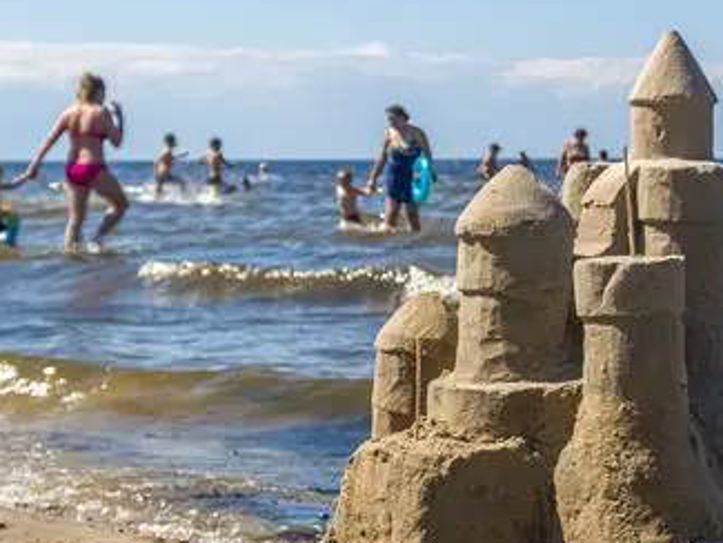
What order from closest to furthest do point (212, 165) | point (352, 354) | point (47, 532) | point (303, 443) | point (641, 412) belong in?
point (641, 412) → point (47, 532) → point (303, 443) → point (352, 354) → point (212, 165)

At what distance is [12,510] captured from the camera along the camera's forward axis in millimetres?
8349

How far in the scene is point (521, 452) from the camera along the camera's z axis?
4.76 m

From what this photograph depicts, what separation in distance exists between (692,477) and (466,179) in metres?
56.8

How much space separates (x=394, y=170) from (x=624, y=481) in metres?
20.0

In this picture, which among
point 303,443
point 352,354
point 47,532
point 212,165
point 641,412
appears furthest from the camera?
point 212,165

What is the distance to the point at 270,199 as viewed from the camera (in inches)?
1654

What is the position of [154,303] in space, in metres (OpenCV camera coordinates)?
(-1.85, 0.29, 17.73)

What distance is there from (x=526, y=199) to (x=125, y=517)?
4139 mm

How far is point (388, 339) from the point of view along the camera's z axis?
527 centimetres

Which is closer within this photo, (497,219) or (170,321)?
(497,219)

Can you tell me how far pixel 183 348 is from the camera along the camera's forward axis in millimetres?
14344

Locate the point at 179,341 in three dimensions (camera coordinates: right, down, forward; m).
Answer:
(-1.36, 0.52, 14.77)

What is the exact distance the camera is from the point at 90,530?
7842 millimetres

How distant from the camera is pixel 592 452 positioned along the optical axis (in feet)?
15.3

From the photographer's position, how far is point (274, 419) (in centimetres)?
1143

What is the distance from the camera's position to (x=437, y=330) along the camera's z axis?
5.23 metres

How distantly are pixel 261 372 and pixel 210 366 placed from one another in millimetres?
666

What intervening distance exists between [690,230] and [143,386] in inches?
303

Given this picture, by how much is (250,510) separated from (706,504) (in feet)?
13.8

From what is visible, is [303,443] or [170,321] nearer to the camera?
[303,443]

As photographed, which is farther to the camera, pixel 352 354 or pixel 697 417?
pixel 352 354

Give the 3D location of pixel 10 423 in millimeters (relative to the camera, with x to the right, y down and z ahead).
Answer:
(-2044, 886, 11490)
